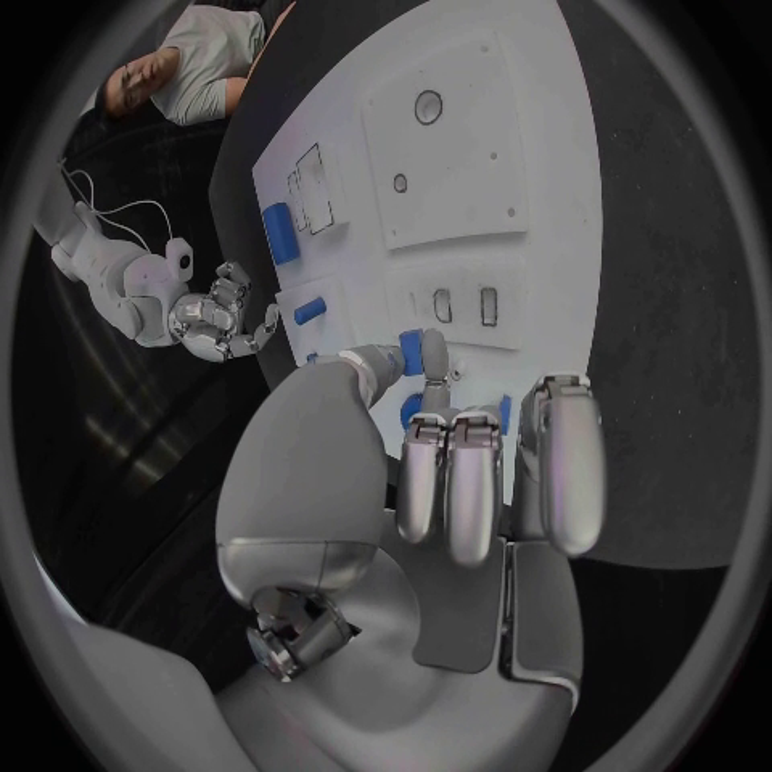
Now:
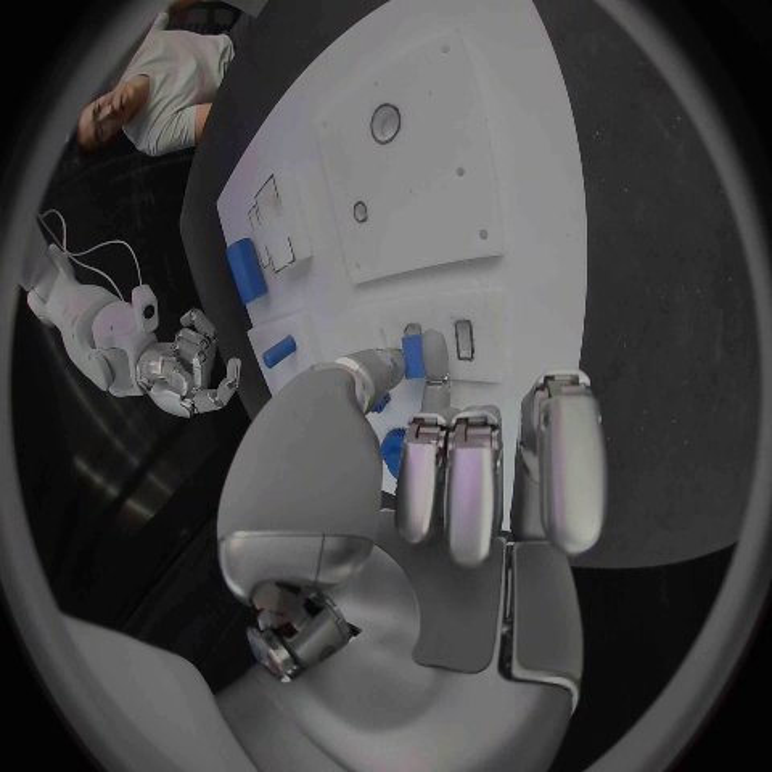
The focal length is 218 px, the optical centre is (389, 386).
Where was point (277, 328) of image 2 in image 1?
[307, 290]
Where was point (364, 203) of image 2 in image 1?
[404, 176]
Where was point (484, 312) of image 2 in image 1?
[509, 283]
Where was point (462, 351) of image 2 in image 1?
[486, 317]
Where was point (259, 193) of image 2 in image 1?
[301, 160]
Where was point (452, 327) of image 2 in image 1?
[478, 294]
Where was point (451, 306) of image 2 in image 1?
[478, 275]
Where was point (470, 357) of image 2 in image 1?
[493, 324]
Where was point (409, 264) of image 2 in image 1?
[442, 233]
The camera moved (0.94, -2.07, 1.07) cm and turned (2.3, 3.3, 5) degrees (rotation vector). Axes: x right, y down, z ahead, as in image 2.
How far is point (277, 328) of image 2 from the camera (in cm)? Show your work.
In image 1: (307, 290)
Lens distortion: too large to triangulate
Depth: about 23.1 cm
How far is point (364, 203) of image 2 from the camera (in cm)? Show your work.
In image 1: (404, 176)
Lens distortion: too large to triangulate
Depth: about 12.6 cm
